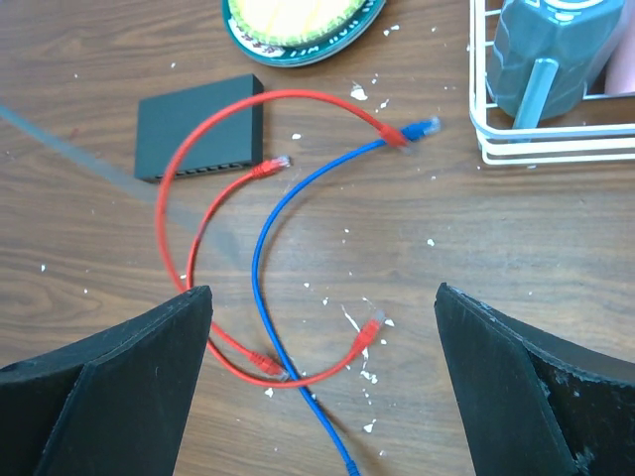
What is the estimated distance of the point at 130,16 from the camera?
1.762ft

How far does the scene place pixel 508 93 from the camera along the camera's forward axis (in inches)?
11.99

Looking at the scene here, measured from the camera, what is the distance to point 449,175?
0.365m

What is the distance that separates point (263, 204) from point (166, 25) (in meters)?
0.299

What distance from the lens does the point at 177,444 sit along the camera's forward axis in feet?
0.379

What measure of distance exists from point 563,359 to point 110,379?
9.2cm

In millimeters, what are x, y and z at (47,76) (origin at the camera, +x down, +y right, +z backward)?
(-251, -417, -578)

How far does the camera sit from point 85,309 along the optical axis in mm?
489

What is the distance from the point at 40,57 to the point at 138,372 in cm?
70.9

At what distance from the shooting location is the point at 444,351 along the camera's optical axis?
0.449 feet

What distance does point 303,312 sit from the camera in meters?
0.393

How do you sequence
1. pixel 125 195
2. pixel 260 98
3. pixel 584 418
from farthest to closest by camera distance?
pixel 125 195
pixel 260 98
pixel 584 418

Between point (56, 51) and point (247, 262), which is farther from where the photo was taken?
point (56, 51)

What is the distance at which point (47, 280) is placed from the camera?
1.702ft

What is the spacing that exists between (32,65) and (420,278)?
0.661 m

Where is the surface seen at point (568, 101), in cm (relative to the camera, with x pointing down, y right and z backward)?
(-10.9, 18.6, -29.5)

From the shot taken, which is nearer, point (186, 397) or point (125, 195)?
point (186, 397)
